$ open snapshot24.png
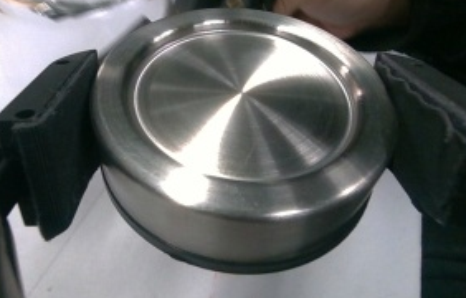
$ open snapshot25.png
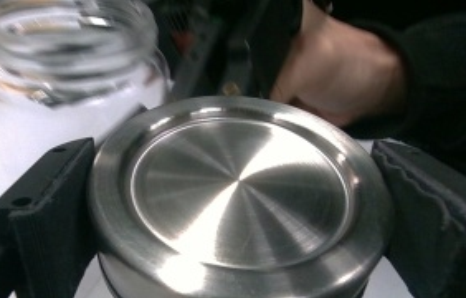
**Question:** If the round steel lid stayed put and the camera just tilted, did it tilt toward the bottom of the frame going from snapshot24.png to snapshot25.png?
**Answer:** no

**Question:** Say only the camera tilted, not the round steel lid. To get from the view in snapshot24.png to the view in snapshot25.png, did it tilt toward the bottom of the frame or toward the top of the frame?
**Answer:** toward the top of the frame

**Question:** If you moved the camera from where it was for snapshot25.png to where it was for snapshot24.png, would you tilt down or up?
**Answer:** down

